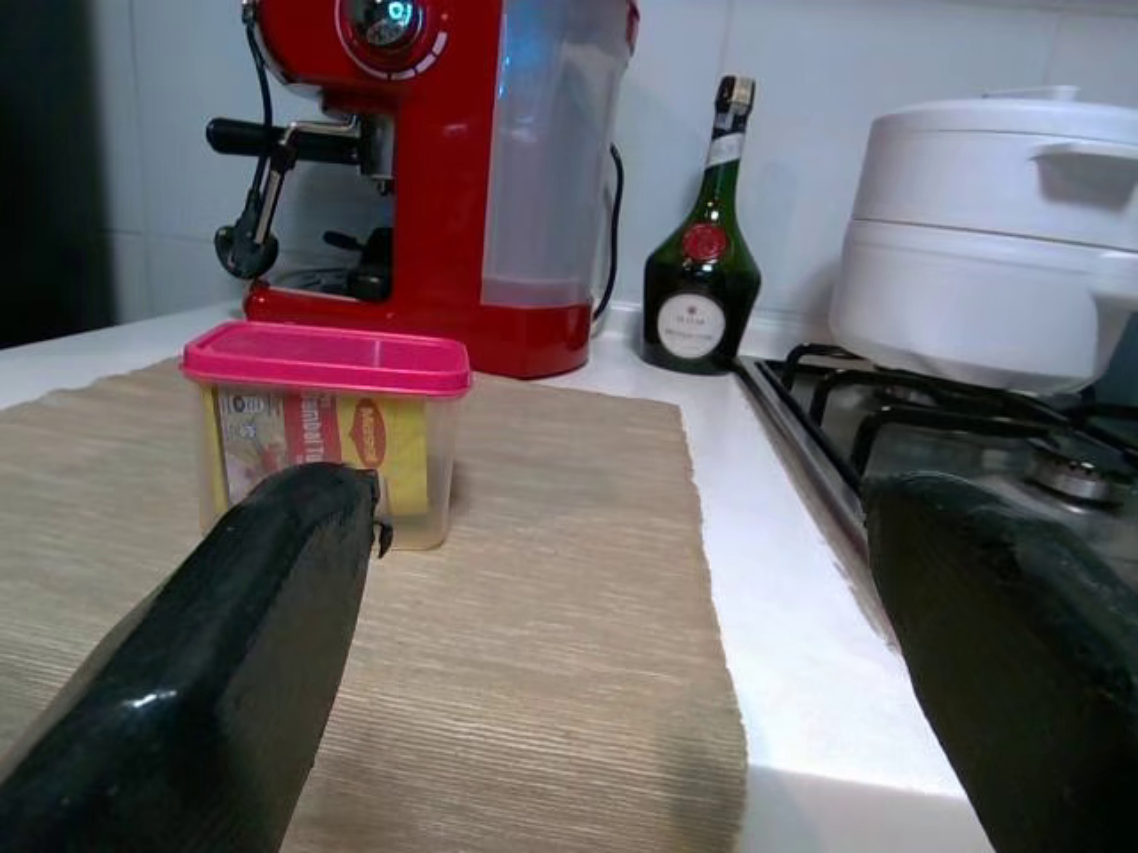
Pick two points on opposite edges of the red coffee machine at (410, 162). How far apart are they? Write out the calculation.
Real size ≈ 29.5 cm
Opposite edges: (208, 132), (602, 192)
Size in pixels = sqrt((602 - 208)^2 + (192 - 132)^2) = 399 px
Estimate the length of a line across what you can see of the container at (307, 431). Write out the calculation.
Real size ≈ 8.0 cm
Opposite edges: (197, 421), (454, 446)
Size in pixels = sqrt((454 - 197)^2 + (446 - 421)^2) = 258 px
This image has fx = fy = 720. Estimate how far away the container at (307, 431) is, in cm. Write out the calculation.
Depth = focal length * real size / size in pixels = 720 * 8.0 / 258 = 22.3 cm
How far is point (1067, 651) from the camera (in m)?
0.062
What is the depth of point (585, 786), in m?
0.168
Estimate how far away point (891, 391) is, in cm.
48.2
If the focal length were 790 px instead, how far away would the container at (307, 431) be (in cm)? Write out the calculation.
Depth = focal length * real size / size in pixels = 790 * 8.0 / 258 = 24.5 cm
